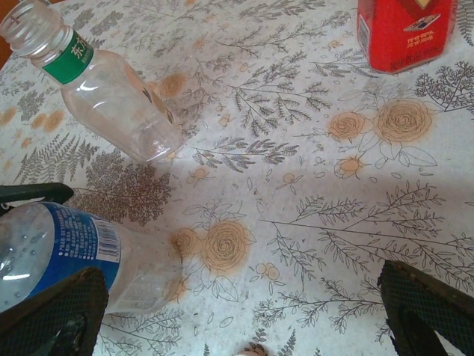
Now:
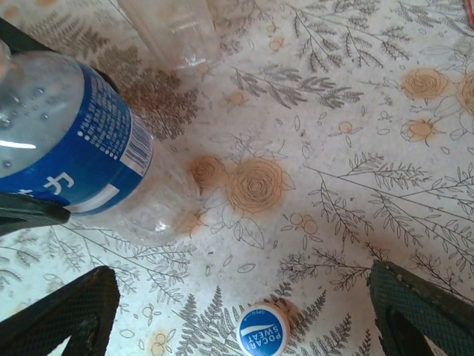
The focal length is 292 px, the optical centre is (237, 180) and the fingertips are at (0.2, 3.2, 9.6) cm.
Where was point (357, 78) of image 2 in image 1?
[292, 134]
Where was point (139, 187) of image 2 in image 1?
[120, 270]
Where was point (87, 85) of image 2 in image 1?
[55, 219]
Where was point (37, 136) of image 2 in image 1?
[31, 267]
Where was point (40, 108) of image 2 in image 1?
[28, 248]
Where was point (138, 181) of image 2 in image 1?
[117, 267]
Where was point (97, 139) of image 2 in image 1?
[74, 251]
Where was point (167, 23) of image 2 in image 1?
[140, 123]
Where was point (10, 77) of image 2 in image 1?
[2, 236]
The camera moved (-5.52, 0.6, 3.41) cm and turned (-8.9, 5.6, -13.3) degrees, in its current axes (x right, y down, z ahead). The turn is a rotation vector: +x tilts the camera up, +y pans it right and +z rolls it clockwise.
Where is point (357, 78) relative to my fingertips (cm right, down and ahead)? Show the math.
In image 1: (292, 134)
Lens distortion: small
Corrected for the turn = (292, 134) rotated by (8.9, -5.6, 13.3) degrees = (279, 99)
Shift in x = 279 − 357 = -78 px
Pixels from centre = 279 − 237 = 42 px
Depth = (focal length × move right − pixels from centre × move ahead) / shift = (292 × (-5.52) − 42 × 3.41) / (-78) = (-1611.84 − 143.22) / (-78) = -1755.06 / (-78) = 22.5 cm
Right of the camera = (x − centre x) × depth / focal length = (357 − 237) × 22.5 / 292 = 9.2 cm
Down from the camera = (y − centre y) × depth / focal length = (78 − 180) × 22.5 / 292 = -7.9 cm
Offset = (right, down, depth) − fingertips = (9.2, -7.9, 22.5) − (0.2, 3.2, 9.6) = (9.0, -11.1, 12.9) cm
Would closing now pinch that exact spot? no
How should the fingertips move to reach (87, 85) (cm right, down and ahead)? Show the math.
In image 1: (55, 219)
Lens distortion: small
Corrected for the turn = (55, 219) rotated by (8.9, -5.6, 13.3) degrees = (13, 125)
Shift in x = 13 − 87 = -74 px
Pixels from centre = 13 − 237 = -224 px
Depth = (focal length × move right − pixels from centre × move ahead) / shift = (292 × (-5.52) − (-224) × 3.41) / (-74) = (-1611.84 − (-763.84)) / (-74) = -848 / (-74) = 11.5 cm
Right of the camera = (x − centre x) × depth / focal length = (87 − 237) × 11.5 / 292 = -5.9 cm
Down from the camera = (y − centre y) × depth / focal length = (85 − 180) × 11.5 / 292 = -3.7 cm
Offset = (right, down, depth) − fingertips = (-5.9, -3.7, 11.5) − (0.2, 3.2, 9.6) = (-6.1, -6.9, 1.9) cm
Would closing now pinch that exact spot? no
